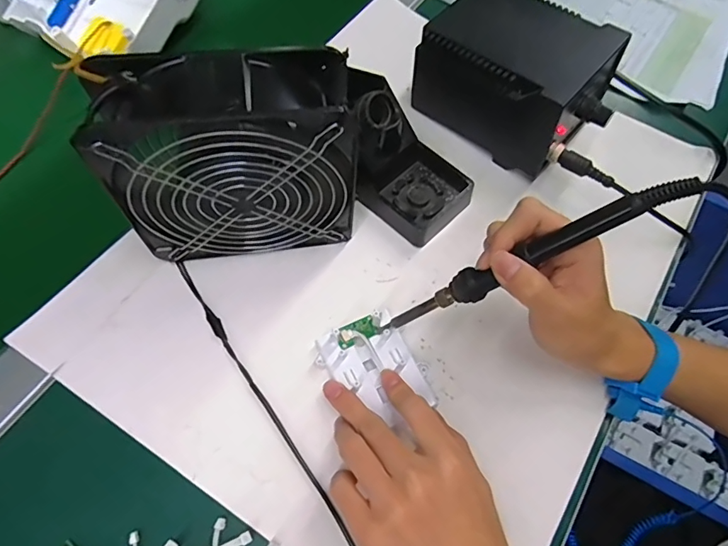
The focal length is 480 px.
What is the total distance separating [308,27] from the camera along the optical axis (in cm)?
74.3

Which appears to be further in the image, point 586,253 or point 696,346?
point 696,346

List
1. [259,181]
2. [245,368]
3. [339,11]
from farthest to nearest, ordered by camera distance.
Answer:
[339,11], [245,368], [259,181]

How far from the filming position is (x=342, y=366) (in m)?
0.34

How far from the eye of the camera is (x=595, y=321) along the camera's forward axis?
11.27 inches

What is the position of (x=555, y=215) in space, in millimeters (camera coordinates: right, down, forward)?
(113, -34, 281)

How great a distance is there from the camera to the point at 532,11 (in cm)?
41.4

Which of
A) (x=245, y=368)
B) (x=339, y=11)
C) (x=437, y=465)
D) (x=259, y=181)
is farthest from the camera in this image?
(x=339, y=11)

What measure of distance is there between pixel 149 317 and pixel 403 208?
0.707ft

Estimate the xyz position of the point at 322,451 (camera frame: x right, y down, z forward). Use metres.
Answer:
(-0.028, 0.122, 0.328)

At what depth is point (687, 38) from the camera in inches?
20.90

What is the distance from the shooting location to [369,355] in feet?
1.15

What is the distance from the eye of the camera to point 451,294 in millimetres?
313

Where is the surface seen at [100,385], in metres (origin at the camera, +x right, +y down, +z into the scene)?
(-0.183, 0.079, 0.345)

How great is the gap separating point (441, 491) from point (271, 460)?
0.12m

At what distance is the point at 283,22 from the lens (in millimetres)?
738

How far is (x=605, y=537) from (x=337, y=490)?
0.29m

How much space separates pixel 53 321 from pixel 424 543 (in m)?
0.29

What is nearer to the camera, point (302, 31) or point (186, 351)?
point (186, 351)

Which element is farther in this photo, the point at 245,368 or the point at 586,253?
the point at 245,368

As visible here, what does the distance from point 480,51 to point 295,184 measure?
0.19 metres

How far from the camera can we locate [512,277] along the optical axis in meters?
0.28

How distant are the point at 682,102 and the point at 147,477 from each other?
1.893 ft
